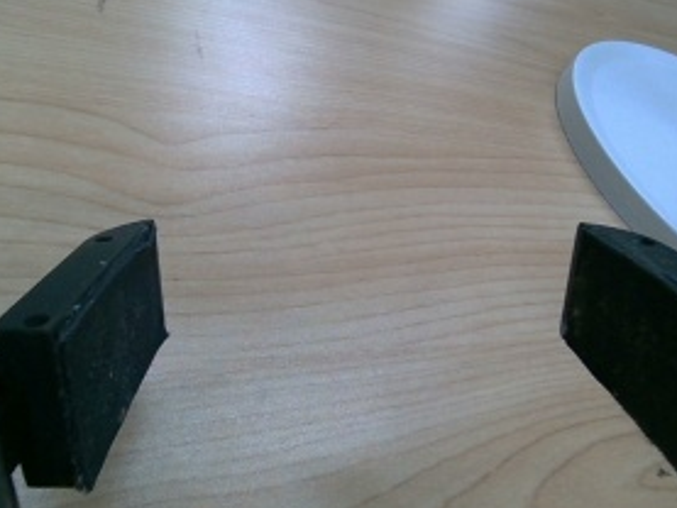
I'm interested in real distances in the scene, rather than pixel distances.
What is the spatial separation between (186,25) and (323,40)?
0.192ft

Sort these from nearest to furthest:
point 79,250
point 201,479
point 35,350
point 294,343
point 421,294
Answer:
point 35,350, point 79,250, point 201,479, point 294,343, point 421,294

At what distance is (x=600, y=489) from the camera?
144 millimetres

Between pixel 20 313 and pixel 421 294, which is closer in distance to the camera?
pixel 20 313

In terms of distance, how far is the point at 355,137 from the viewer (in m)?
0.194

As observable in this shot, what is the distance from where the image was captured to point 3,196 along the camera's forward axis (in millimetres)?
129

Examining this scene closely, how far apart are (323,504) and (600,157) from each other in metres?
0.191

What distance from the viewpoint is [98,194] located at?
140mm

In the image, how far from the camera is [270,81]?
0.641 feet

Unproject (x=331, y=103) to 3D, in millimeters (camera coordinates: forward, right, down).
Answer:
(201, -3, -57)

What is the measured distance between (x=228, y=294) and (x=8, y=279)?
2.02 inches

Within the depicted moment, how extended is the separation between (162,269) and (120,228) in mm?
44

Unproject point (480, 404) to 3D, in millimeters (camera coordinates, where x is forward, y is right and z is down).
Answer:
(146, 38, 41)

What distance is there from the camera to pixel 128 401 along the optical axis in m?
0.083

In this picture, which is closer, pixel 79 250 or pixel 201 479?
pixel 79 250

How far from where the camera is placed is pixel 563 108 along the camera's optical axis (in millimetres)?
259

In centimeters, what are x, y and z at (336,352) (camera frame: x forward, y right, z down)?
(13.9, -0.1, 2.6)

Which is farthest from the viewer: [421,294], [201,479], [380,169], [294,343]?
[380,169]

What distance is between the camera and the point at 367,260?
0.530 ft

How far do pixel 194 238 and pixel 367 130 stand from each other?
0.283 feet

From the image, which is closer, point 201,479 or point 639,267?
point 639,267

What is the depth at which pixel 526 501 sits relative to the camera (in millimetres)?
134

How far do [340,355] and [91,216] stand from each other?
75 millimetres
